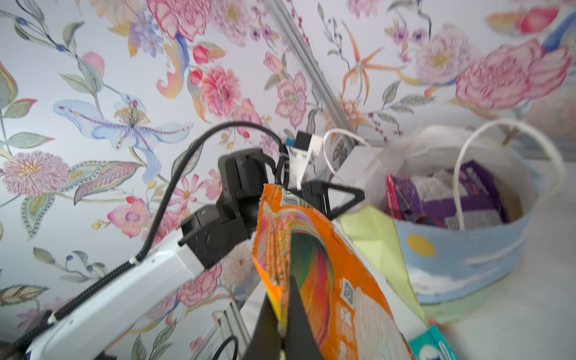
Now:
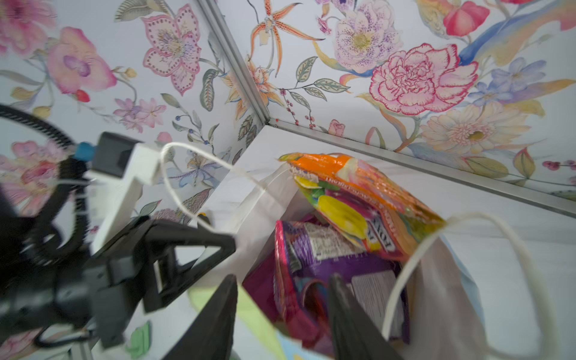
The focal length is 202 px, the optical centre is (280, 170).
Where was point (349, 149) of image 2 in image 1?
hidden
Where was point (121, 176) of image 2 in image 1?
[306, 150]
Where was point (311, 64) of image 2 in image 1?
[396, 87]
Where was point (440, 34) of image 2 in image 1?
[515, 35]
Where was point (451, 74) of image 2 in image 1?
[540, 62]
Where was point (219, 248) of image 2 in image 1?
[353, 196]
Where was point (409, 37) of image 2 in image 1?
[485, 46]
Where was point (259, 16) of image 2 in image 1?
[350, 65]
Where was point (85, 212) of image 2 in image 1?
[288, 170]
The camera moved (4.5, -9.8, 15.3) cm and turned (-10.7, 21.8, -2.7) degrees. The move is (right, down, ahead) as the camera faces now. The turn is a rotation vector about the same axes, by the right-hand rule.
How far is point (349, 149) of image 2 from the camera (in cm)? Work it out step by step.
Match in image 1: hidden, so can't triangulate
Depth by eye ≈ 52.6 cm
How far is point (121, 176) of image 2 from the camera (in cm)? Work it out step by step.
Match in image 1: (306, 150)
Lens distortion: small
Without the rotation = (306, 150) rotated by (10.7, -21.8, 2.7) degrees = (229, 109)
Parallax in x = 229 − 121 = 108 px
Pixels from centre = 229 − 280 = -51 px
Depth = (focal length × move right − pixels from centre × move ahead) ÷ parallax = (202 × 4.5 − (-51) × 15.3) ÷ 108 = (909 − (-780.3)) ÷ 108 = 1689.3 ÷ 108 = 15.6 cm
